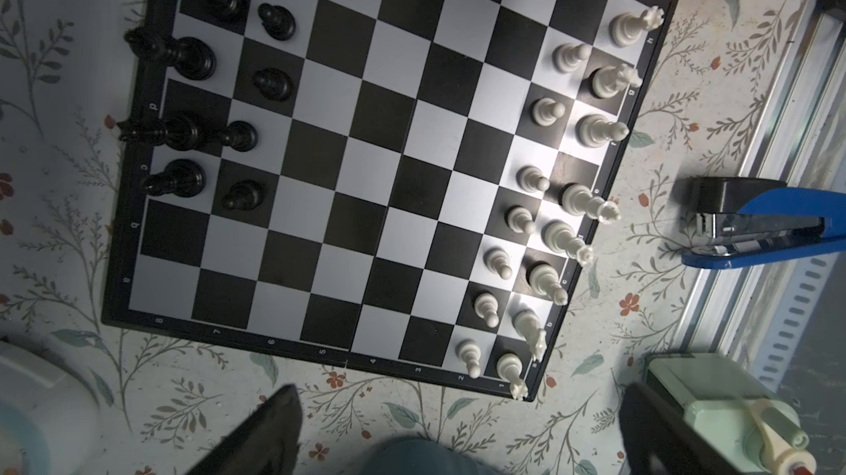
Question: Judging by the picture, is the gripper right of the blue stapler or left of it?
Answer: left

Question: Would the fingertips stop short of being level with the blue stapler if the gripper moved 20 cm the way it points? Yes or no?
Answer: no

